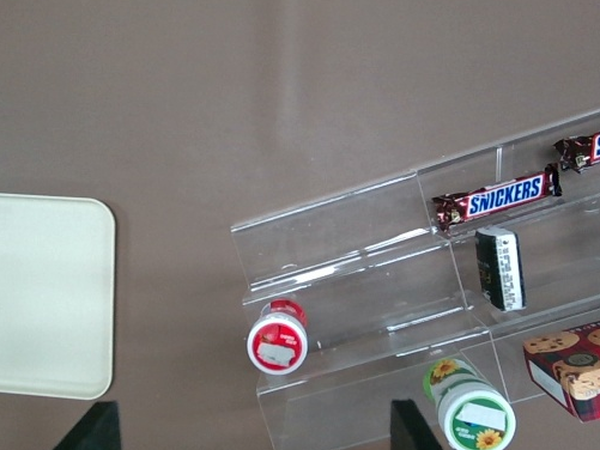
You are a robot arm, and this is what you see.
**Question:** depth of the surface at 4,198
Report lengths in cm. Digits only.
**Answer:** 58.4

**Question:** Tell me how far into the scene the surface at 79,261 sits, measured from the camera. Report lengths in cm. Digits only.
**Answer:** 58.1

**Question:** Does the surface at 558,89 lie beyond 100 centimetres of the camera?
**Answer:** No

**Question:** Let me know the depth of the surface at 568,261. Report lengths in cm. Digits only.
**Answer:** 55.2

